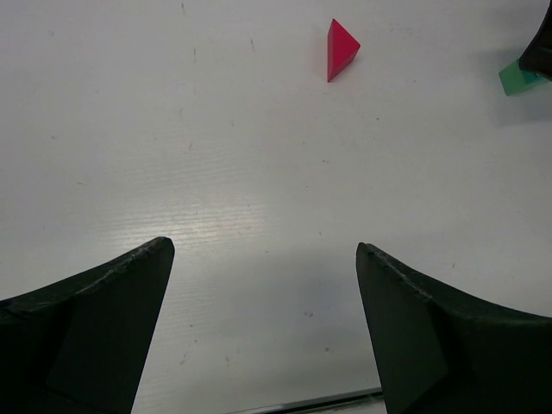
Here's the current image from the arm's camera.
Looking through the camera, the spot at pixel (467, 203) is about 37.0 cm away.
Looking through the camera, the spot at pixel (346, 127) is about 36.9 cm away.
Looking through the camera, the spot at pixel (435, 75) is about 38.4 cm away.
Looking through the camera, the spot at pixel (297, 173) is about 36.0 cm away.
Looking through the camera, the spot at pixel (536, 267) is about 36.7 cm away.
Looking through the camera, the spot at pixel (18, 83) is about 34.9 cm away.
